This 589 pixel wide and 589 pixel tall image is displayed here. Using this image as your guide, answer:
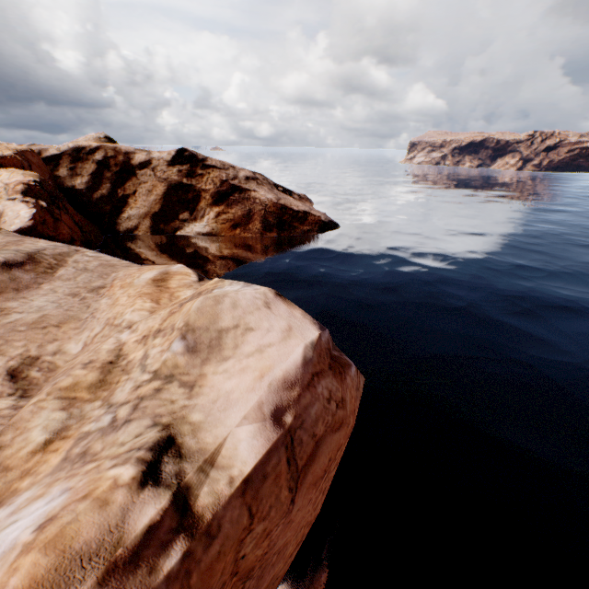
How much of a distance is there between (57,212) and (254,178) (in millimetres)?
23167

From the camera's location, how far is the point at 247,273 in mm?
26547

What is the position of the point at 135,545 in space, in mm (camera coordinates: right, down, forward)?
(-1520, 2402, 2820)

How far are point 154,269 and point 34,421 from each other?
517 centimetres

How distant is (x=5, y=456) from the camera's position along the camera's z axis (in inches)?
163

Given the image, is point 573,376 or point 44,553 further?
point 573,376

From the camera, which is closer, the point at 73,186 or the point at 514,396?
the point at 514,396

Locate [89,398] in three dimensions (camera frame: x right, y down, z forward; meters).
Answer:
(-3.51, 1.78, 5.05)

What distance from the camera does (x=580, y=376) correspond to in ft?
51.0

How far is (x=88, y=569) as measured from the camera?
256 cm

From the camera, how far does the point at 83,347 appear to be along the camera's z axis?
22.0 feet

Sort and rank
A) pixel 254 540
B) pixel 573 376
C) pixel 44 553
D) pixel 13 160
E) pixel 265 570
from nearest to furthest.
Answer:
pixel 44 553 → pixel 254 540 → pixel 265 570 → pixel 573 376 → pixel 13 160

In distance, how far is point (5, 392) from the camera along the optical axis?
579 centimetres

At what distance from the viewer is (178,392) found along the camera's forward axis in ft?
15.5

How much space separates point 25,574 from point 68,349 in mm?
5293

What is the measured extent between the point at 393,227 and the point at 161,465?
42387mm

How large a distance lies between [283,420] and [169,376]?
6.82 ft

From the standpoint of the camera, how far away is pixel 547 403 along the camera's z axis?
13945 millimetres

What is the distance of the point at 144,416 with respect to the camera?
429 centimetres

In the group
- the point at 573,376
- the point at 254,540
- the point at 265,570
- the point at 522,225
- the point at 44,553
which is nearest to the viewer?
the point at 44,553

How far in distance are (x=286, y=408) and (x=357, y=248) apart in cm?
3016

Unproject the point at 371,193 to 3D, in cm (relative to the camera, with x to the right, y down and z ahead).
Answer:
(1747, -2291, 6694)

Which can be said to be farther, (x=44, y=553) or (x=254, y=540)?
(x=254, y=540)
